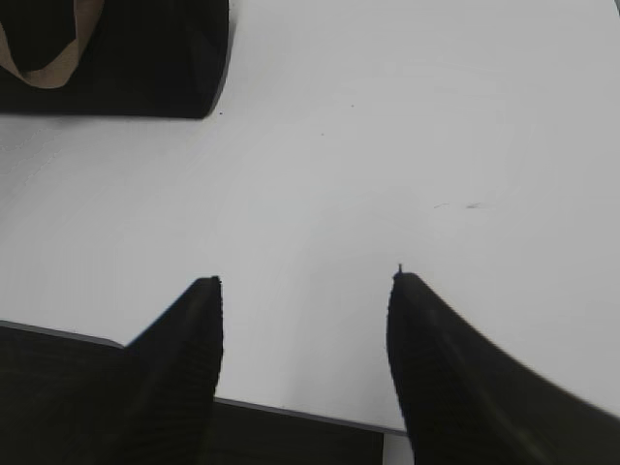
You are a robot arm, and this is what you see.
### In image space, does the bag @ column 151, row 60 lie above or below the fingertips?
Above

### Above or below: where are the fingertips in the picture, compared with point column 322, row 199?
Below

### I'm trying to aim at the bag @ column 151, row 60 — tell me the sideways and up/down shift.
Left by 12.0 centimetres, up by 2.7 centimetres

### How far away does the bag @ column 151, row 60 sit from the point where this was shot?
~38.6 centimetres

